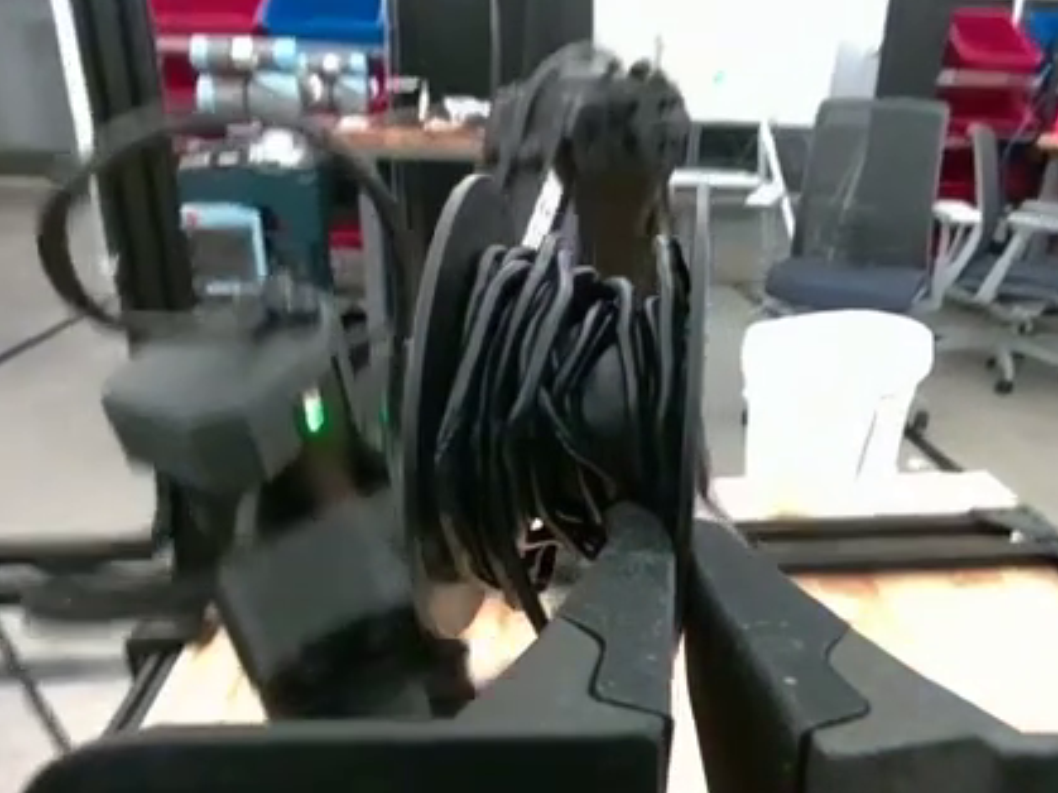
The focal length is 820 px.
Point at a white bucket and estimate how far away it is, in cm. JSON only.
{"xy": [834, 364], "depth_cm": 174.9}
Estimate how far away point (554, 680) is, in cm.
6.3
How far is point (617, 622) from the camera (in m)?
0.07
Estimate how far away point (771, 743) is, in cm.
6.6
